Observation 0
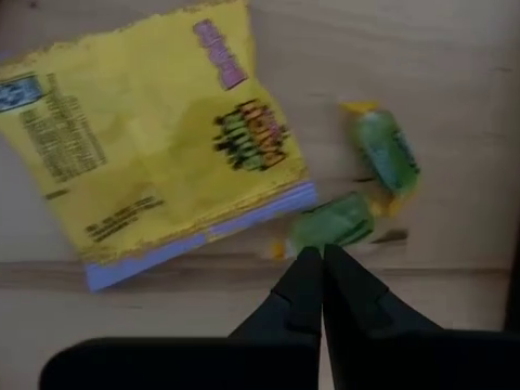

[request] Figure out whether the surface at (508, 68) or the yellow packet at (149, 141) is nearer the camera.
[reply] The yellow packet at (149, 141).
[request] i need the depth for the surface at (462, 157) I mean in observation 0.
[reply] 13.4 cm.
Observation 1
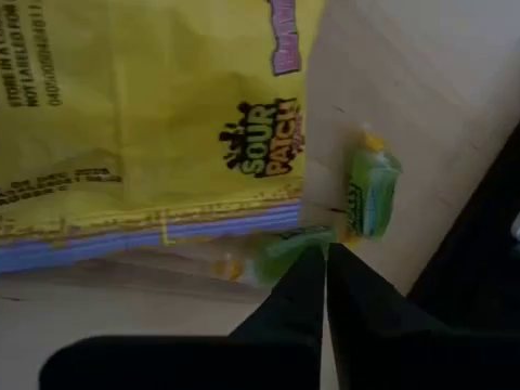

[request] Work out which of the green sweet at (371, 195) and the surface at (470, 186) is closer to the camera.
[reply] The green sweet at (371, 195).
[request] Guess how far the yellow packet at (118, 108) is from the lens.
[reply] 7.0 cm.
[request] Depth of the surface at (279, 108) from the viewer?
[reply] 8.2 cm.
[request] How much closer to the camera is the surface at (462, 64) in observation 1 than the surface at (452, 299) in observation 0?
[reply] 2.6 cm.
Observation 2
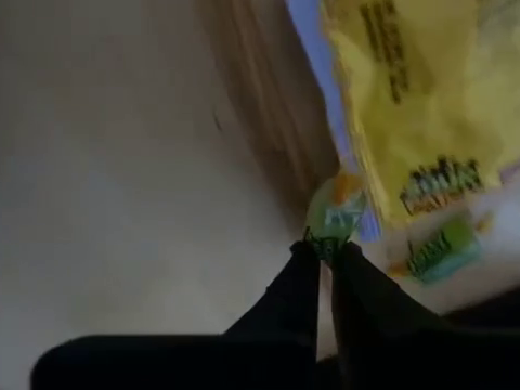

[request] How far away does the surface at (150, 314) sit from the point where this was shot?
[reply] 13.2 cm.
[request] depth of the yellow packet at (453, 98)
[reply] 8.2 cm.
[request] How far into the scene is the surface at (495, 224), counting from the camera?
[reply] 13.7 cm.
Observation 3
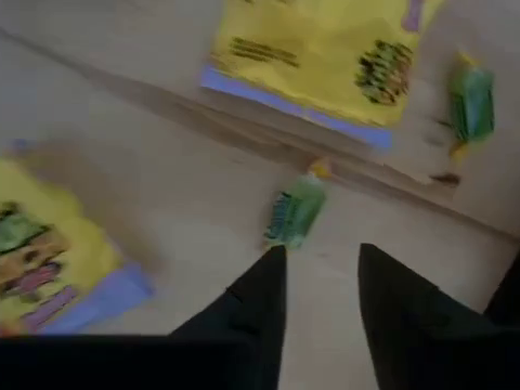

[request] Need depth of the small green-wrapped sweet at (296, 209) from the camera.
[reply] 15.0 cm.
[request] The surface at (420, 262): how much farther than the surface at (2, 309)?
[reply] 2.9 cm.
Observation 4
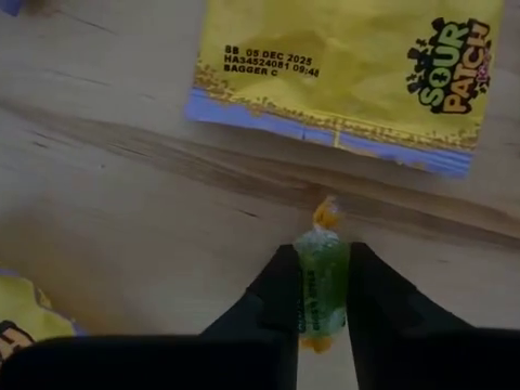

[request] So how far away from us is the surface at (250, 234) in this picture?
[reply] 10.7 cm.
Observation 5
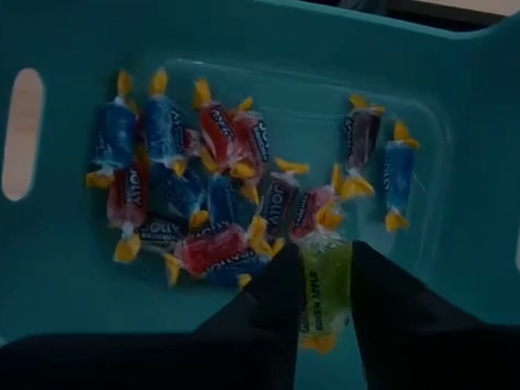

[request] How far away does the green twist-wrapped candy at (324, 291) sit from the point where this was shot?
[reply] 9.4 cm.
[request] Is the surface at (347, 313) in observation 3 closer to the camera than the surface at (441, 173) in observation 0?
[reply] No.
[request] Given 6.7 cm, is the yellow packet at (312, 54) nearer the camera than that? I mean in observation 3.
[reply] No.
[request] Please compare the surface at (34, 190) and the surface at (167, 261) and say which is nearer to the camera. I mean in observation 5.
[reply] The surface at (34, 190).
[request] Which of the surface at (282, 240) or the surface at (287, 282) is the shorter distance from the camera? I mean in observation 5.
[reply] The surface at (287, 282).
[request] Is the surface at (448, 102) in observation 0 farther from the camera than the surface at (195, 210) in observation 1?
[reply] Yes.
